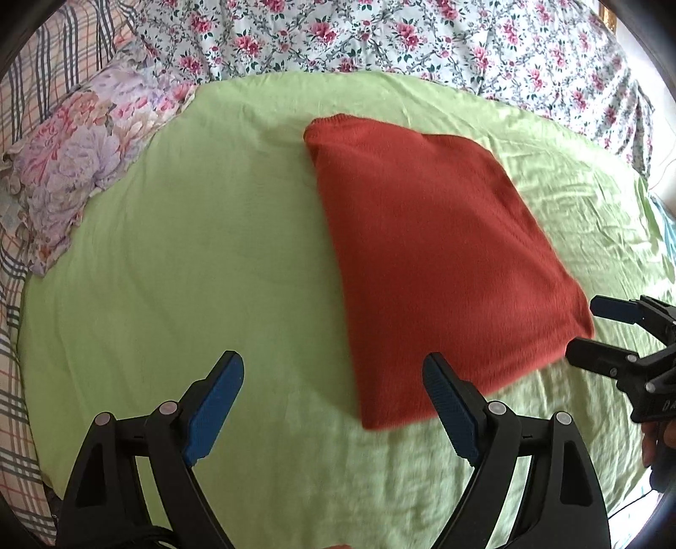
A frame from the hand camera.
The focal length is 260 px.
lens-to-point at x=226, y=343 distance (cm): 19
the point at x=197, y=189 distance to camera (cm): 28
line length the point at x=392, y=284 to the point at x=197, y=189 (cm): 26
camera range to the point at x=392, y=284 (cm): 18
camera depth of the point at x=385, y=137 (cm): 26
lens-to-point at x=195, y=186 distance (cm): 28
the point at x=143, y=398 vs the point at x=448, y=186 nearer: point at x=143, y=398
the point at x=143, y=398 to the point at x=448, y=186 straight line (cm): 35
